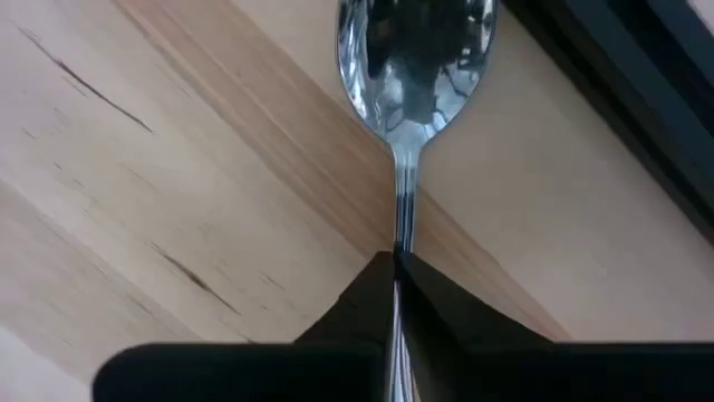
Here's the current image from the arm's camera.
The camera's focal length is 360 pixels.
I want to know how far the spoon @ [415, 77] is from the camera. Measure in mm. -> Approximately 89 mm.
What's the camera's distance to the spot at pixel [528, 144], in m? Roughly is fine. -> Approximately 0.10 m.
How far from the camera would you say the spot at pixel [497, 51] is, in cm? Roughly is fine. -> Approximately 10 cm.
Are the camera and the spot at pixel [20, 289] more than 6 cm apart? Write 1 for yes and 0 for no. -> 1
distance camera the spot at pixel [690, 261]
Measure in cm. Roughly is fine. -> Approximately 11 cm.
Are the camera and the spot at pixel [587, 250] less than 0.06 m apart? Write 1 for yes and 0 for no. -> 0
